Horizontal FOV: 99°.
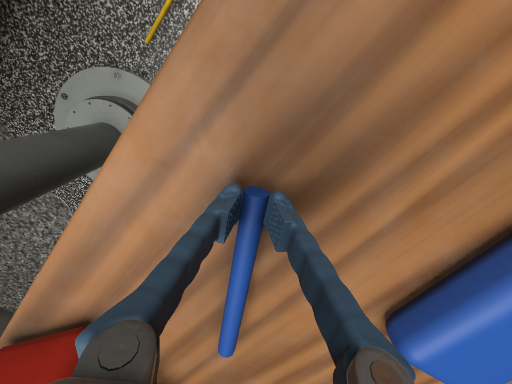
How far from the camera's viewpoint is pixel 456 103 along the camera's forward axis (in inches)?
5.92

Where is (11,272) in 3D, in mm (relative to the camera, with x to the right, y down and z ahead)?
(-1503, 495, 1335)

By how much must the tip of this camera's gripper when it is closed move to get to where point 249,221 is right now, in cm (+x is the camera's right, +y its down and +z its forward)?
(-0.3, 1.2, -1.0)

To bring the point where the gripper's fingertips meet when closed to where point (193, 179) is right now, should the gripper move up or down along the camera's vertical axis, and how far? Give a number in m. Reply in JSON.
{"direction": "up", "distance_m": 0.020}

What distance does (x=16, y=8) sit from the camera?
80.1 centimetres

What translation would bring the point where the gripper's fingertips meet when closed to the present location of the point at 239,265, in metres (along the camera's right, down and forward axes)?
(-0.012, 0.052, 0.008)

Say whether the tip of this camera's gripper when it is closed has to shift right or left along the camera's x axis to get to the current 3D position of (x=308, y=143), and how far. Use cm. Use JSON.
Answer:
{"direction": "right", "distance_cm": 4.1}

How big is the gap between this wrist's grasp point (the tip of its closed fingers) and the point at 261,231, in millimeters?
23

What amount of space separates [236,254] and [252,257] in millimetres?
14

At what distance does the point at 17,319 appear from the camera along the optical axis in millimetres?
242

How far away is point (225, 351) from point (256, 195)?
0.620ft

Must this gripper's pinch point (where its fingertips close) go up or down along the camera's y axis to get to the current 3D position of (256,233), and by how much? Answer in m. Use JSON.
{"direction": "down", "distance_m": 0.023}

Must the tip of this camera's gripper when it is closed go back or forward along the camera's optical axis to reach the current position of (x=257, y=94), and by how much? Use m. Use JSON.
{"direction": "back", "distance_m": 0.029}

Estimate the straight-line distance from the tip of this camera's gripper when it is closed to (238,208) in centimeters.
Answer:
1.7

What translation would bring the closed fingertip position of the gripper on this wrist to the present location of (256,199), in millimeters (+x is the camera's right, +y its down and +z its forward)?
(2, -5, -18)

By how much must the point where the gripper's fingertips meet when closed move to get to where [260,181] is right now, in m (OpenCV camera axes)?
(0.005, -0.019, -0.002)

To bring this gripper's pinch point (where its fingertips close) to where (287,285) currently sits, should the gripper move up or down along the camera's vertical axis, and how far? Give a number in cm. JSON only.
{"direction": "down", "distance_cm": 8.5}

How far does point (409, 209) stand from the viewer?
185mm

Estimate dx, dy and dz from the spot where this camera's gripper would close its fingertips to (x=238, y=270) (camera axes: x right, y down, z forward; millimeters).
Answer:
(-13, 57, 10)
